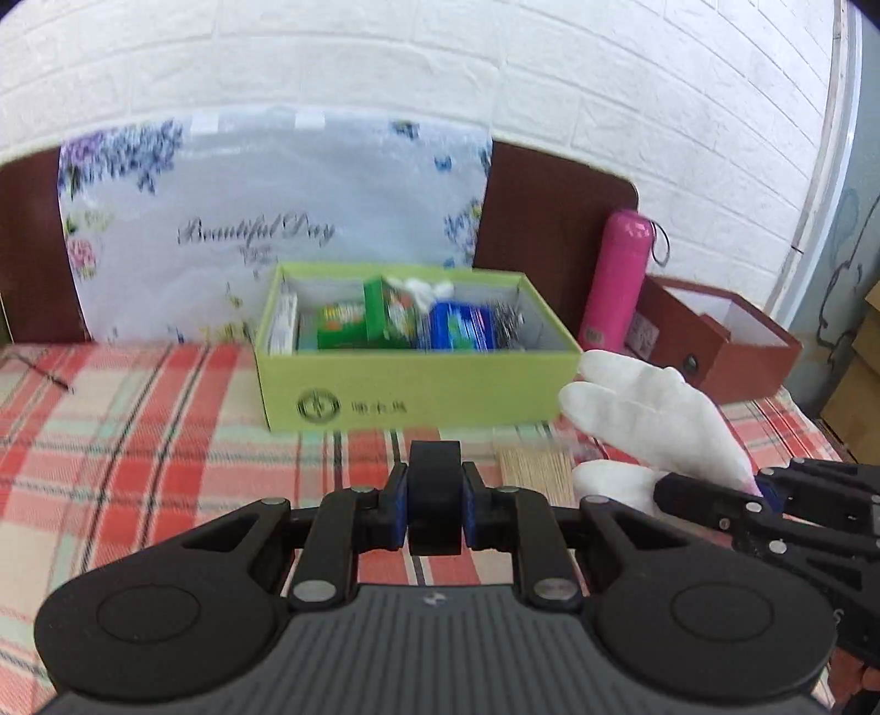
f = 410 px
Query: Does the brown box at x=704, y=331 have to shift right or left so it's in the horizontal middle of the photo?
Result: left
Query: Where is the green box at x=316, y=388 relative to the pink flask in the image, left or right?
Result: left
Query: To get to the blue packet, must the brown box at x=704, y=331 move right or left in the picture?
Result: left
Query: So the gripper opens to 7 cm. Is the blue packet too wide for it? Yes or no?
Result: No.
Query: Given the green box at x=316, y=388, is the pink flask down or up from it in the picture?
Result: up
